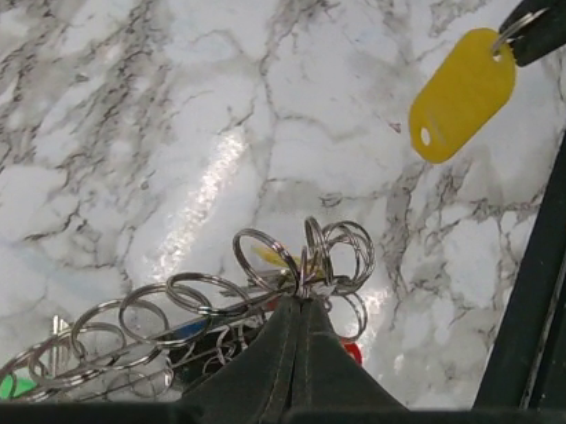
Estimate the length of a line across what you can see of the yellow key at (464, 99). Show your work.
True size: about 2.0 cm
Edges: (437, 72), (486, 121)
Size in pixels = sqrt((486 - 437)^2 + (121 - 72)^2) = 69 px
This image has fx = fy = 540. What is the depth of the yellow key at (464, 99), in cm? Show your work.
Distance = focal length * true size / size in pixels = 540 * 2.0 / 69 = 15.7 cm
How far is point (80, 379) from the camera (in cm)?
24.7
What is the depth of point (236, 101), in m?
0.312
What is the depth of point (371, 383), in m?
0.088
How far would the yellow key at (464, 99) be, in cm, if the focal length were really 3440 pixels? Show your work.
Distance = focal length * true size / size in pixels = 3440 * 2.0 / 69 = 99.7 cm
